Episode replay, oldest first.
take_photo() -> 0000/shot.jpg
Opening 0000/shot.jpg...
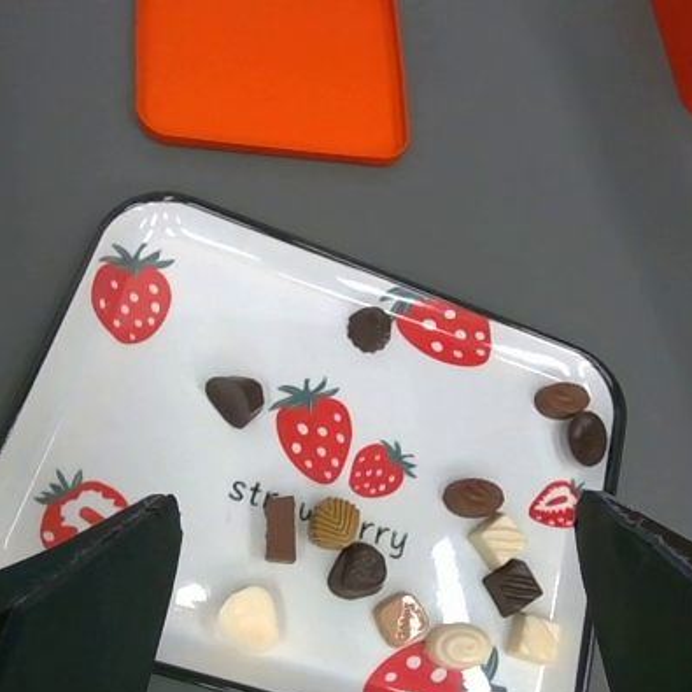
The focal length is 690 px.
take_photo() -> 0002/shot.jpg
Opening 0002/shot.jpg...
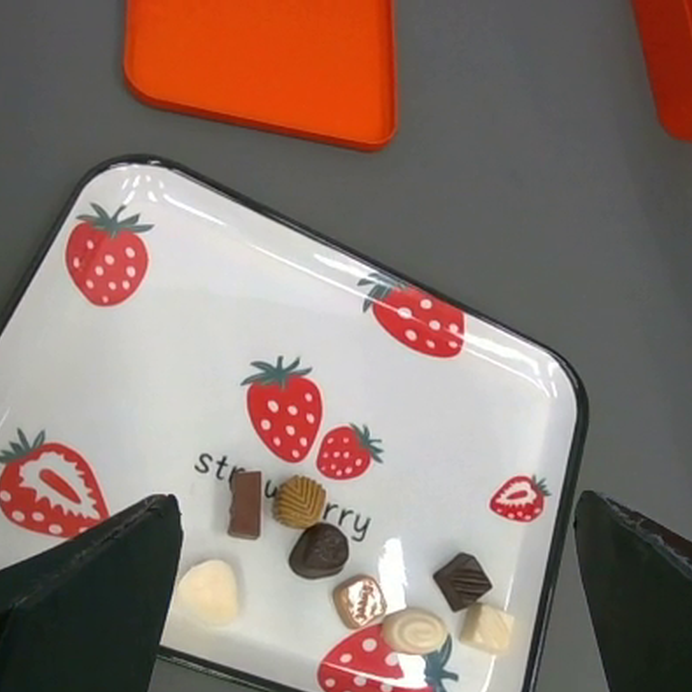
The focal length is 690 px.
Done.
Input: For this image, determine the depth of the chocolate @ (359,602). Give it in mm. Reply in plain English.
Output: Its depth is about 386 mm.
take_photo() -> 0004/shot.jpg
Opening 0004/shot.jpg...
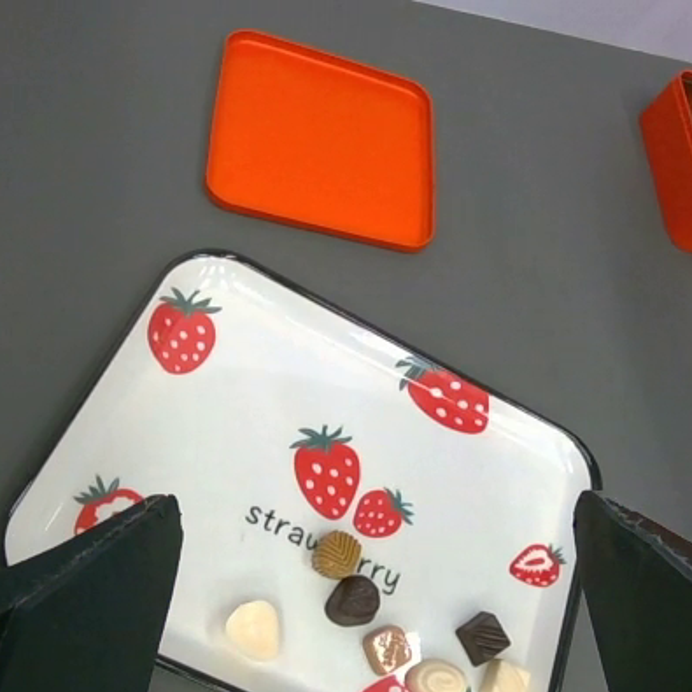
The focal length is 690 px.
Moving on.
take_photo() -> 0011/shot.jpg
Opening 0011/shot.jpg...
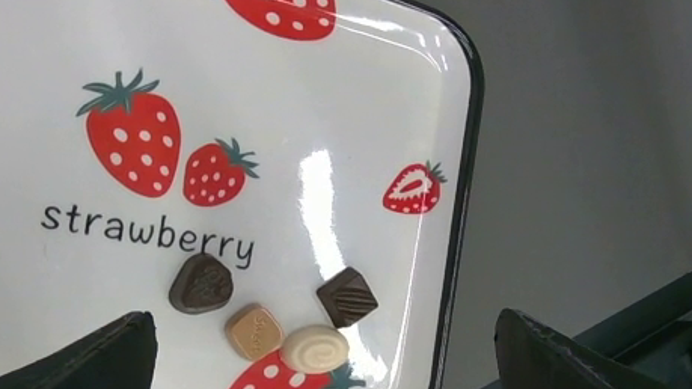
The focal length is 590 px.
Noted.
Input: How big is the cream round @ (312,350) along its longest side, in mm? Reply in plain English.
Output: Around 38 mm long.
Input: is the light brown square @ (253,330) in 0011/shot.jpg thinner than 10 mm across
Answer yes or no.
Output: No.
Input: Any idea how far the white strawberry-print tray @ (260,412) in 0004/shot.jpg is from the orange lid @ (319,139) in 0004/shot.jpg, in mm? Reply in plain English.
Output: approx 255 mm
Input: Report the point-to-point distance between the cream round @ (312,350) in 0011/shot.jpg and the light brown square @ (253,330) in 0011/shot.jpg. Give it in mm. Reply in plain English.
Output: I'd say 34 mm.
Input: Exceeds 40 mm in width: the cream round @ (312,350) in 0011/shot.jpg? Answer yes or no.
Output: No.
